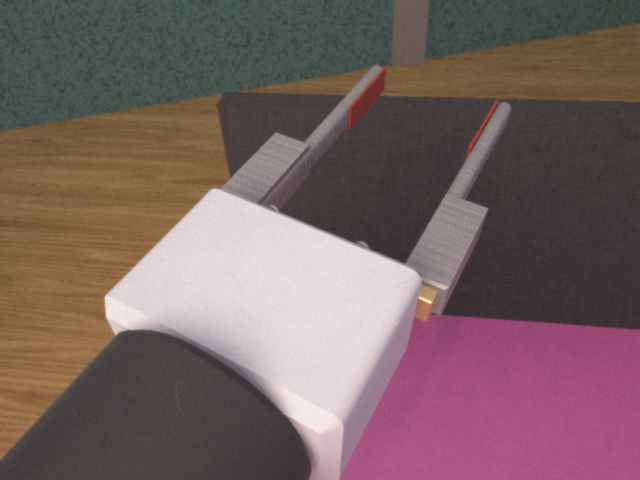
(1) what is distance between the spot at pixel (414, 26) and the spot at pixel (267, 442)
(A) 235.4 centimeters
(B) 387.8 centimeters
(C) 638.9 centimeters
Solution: (A) 235.4 centimeters
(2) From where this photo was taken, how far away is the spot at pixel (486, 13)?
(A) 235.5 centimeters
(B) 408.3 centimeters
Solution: (A) 235.5 centimeters
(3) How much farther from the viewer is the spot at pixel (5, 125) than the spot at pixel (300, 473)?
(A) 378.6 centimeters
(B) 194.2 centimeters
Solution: (B) 194.2 centimeters
